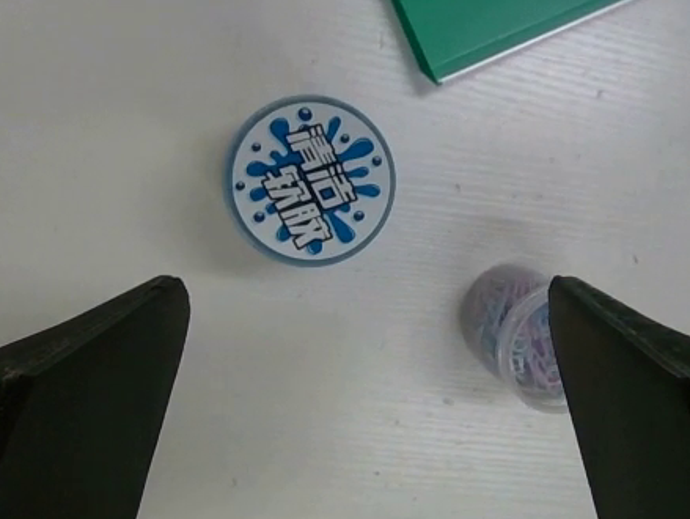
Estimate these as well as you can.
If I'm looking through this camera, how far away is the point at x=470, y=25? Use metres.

~0.279 metres.

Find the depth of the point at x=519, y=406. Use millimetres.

~326 millimetres.

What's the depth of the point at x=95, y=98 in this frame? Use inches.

~11.1 inches.

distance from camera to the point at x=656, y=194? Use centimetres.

~31.5 centimetres.

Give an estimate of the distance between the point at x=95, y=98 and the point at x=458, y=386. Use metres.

~0.224 metres.

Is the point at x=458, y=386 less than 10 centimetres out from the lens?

No.

